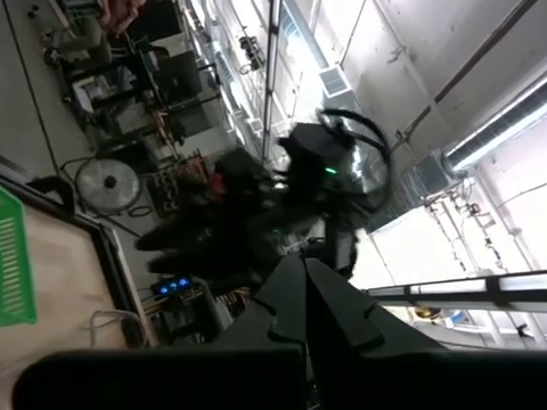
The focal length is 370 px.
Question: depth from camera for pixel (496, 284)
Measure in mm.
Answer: 2015 millimetres

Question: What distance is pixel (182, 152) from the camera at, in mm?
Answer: 4344 millimetres

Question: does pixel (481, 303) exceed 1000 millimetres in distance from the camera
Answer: yes

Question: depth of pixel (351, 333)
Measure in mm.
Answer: 64 millimetres

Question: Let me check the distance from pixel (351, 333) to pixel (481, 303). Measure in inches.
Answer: 97.9 inches

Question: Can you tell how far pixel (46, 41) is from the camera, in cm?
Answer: 349.3 centimetres

